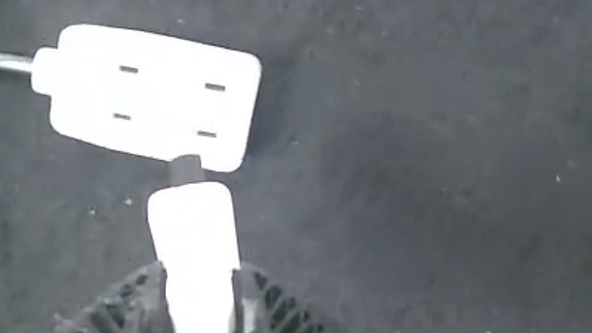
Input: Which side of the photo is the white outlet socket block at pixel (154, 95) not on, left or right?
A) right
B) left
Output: A
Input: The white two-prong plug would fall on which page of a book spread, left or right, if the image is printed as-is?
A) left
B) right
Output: A
